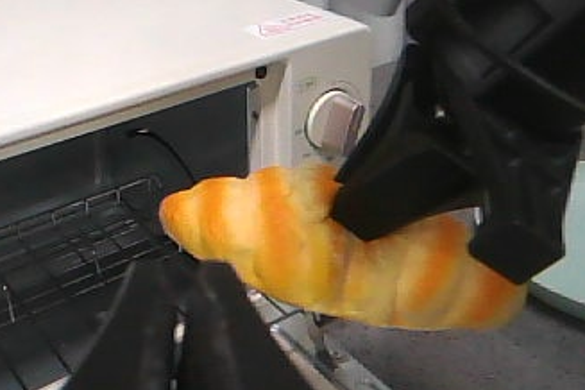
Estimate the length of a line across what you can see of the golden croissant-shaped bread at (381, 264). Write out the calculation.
Physical size ~ 13.2 cm
Opposite edges: (193, 188), (510, 317)
Size in pixels = sqrt((510 - 193)**2 + (317 - 188)**2) = 342 px
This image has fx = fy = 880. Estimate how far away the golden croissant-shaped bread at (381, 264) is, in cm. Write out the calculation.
Depth = focal length * physical size / size in pixels = 880 * 13.2 / 342 = 34.0 cm
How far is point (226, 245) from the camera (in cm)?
35.6
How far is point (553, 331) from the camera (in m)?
0.550
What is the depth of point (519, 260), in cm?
25.4
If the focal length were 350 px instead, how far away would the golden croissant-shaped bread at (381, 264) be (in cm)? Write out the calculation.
Depth = focal length * physical size / size in pixels = 350 * 13.2 / 342 = 13.5 cm
